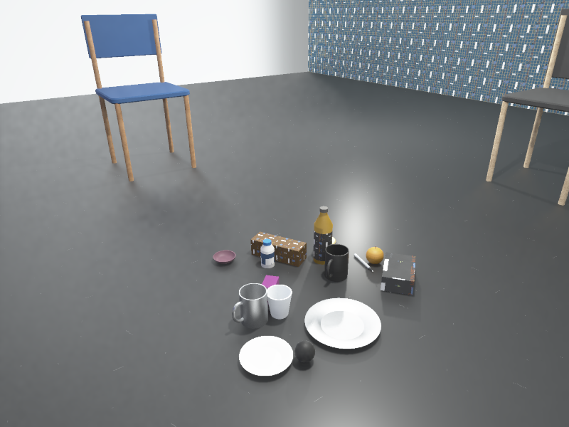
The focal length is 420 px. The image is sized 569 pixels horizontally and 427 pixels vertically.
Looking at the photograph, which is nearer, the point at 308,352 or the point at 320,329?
the point at 308,352

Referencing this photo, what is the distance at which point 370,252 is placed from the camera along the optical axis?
154.0 centimetres

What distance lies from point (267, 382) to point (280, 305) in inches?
9.67

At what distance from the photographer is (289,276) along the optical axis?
1500mm

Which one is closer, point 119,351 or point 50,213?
point 119,351

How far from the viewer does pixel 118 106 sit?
2.186 metres

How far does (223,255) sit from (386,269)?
617 millimetres

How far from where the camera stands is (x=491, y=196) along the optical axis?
6.957ft

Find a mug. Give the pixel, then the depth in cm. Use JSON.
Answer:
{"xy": [336, 262], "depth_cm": 143.3}

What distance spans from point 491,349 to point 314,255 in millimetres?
652

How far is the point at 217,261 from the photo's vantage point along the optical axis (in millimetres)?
1558

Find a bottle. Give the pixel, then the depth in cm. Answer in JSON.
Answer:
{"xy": [322, 235], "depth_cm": 151.4}

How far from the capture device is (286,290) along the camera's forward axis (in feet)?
4.296

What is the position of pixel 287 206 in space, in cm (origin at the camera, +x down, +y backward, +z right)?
(-3.6, -204.1, 1.6)

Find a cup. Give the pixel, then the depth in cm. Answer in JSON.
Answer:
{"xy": [279, 305], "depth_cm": 126.0}

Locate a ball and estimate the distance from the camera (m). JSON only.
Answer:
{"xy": [304, 351], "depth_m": 1.104}

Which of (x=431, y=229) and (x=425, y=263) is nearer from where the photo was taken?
(x=425, y=263)

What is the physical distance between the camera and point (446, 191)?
7.142ft

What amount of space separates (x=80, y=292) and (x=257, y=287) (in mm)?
633

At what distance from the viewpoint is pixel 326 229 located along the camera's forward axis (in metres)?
1.503

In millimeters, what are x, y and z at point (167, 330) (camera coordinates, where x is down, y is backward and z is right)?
(350, -1252, -350)
